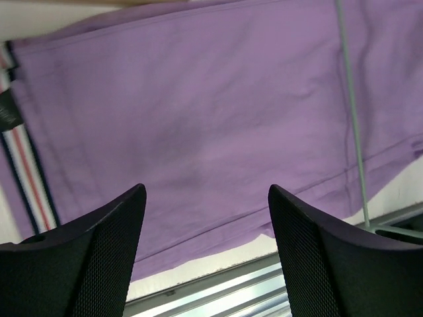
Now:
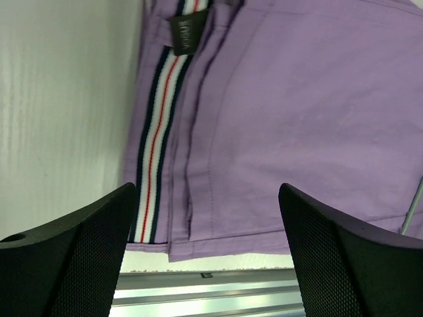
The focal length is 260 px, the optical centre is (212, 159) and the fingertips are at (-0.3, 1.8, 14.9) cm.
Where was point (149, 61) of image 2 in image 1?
out of view
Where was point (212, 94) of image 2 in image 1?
[68, 145]
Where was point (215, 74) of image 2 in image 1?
[57, 130]
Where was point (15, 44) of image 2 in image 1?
out of view
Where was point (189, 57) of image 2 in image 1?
[25, 125]
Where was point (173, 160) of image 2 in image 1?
[65, 209]
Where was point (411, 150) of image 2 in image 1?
[305, 115]
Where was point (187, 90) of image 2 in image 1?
[41, 150]
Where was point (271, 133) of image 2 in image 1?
[151, 153]
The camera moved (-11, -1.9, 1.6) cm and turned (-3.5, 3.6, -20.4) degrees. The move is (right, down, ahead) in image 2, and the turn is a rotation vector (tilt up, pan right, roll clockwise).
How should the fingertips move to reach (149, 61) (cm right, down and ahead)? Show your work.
Same point in image 1: out of view, so can't triangulate
Depth ≈ 14.6 cm
Right of the camera = (x - centre x) × depth / focal length = (149 - 212) × 14.6 / 260 = -3.5 cm
Down from the camera = (y - centre y) × depth / focal length = (61 - 159) × 14.6 / 260 = -5.5 cm
Offset = (right, down, depth) - fingertips = (-3.5, -5.5, 14.6) - (-0.3, 1.8, 14.9) = (-3.2, -7.3, -0.3) cm
Would the fingertips close on that exact spot? no
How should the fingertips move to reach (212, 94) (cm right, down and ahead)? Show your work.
Same point in image 1: (68, 145)
Lens distortion: small
With the camera's turn undone = (68, 145) rotated by (3.5, -3.6, 20.4) degrees = (62, 74)
Parallax in x = 62 - 212 = -150 px
Pixels from centre = 62 - 212 = -150 px
Depth = (focal length × move right - pixels from centre × move ahead) / parallax = (260 × (-11) - (-150) × 1.6) / (-150) = (-2860 - (-240)) / (-150) = -2620 / (-150) = 17.5 cm
Right of the camera = (x - centre x) × depth / focal length = (212 - 212) × 17.5 / 260 = 0.0 cm
Down from the camera = (y - centre y) × depth / focal length = (94 - 159) × 17.5 / 260 = -4.4 cm
Offset = (right, down, depth) - fingertips = (0.0, -4.4, 17.5) - (-0.3, 1.8, 14.9) = (0.3, -6.2, 2.6) cm
Would the fingertips close on that exact spot? no
